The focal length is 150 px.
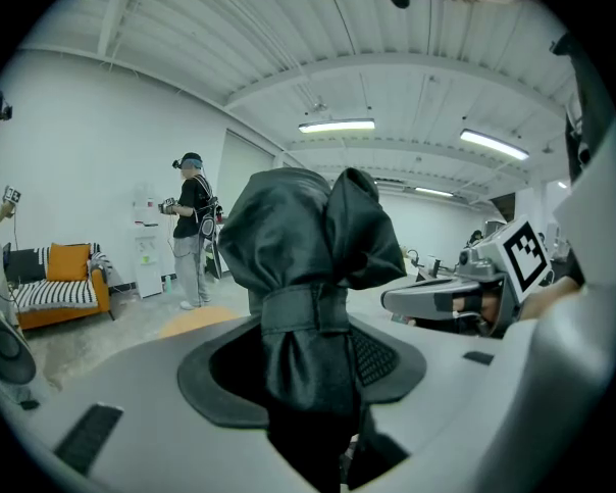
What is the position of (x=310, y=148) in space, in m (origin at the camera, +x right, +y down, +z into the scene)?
(0.068, -2.101, 2.954)

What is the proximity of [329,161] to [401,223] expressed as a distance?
2934mm

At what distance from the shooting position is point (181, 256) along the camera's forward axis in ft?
3.73

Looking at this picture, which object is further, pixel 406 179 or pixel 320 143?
pixel 406 179

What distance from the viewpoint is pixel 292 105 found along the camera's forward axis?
180.7 centimetres

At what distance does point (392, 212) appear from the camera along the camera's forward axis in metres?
4.61

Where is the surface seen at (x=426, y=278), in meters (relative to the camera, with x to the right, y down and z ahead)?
(1.215, 0.327, 1.345)

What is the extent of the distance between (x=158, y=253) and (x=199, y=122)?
71.82 inches

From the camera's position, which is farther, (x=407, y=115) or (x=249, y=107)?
(x=249, y=107)

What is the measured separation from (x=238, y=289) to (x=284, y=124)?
2.92 metres

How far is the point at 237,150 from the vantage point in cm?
233.5

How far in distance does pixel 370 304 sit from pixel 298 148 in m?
3.38

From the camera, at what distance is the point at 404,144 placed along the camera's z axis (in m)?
2.23

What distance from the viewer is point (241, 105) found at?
5.806 ft

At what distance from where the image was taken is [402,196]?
4424 mm

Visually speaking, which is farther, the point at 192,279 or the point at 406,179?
the point at 406,179

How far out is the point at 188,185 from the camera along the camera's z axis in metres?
1.03

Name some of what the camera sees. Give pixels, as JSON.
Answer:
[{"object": "umbrella", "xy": [304, 283]}]
